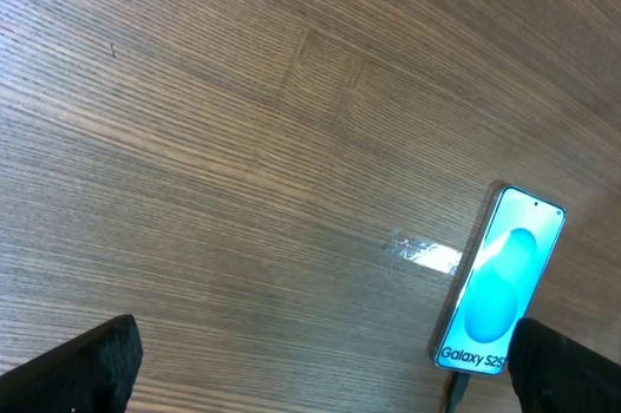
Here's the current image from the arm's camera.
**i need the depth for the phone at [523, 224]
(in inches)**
Estimated at 11.2 inches.

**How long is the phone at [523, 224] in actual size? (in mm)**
Roughly 145 millimetres.

